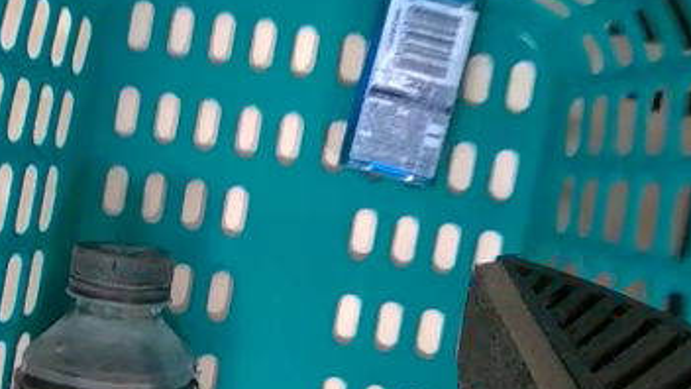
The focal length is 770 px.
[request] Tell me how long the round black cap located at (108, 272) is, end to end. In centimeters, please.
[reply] 3.9 centimeters.
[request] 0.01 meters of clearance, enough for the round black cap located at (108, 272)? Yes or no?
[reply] No.
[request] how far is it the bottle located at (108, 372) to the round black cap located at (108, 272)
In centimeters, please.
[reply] 3.6 centimeters.
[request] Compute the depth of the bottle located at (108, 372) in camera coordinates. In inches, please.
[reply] 10.9 inches.
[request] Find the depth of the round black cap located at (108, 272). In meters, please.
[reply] 0.285 meters.
